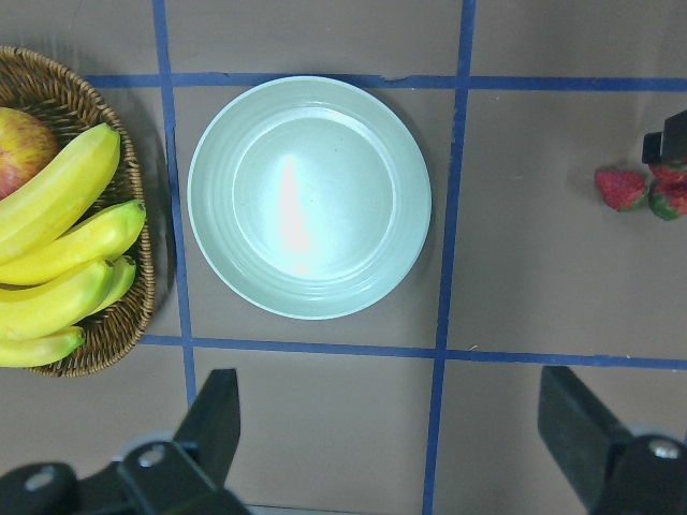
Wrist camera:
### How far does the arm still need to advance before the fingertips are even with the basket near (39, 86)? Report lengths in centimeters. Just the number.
26.6

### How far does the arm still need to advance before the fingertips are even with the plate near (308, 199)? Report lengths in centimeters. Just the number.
27.3

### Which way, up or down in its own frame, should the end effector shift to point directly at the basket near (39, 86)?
up

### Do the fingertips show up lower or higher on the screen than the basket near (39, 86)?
lower

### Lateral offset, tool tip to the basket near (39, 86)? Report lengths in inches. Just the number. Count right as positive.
-10.6

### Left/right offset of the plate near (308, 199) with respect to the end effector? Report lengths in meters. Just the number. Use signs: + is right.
-0.054

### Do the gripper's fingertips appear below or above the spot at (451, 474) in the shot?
above

